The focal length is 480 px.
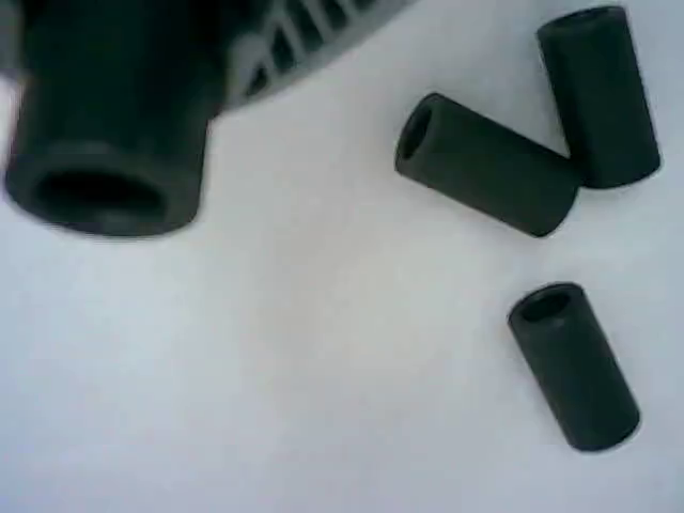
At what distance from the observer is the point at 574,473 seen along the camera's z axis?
0.642 feet

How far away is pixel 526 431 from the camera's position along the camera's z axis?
20.3cm

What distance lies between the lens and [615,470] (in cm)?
19.4

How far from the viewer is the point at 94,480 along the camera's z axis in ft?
0.705

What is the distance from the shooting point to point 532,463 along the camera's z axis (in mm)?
199

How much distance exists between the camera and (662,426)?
19.8 cm

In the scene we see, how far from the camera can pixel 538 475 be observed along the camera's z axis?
19.7 centimetres

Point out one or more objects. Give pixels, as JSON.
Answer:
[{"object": "black sleeve", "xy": [102, 160]}]
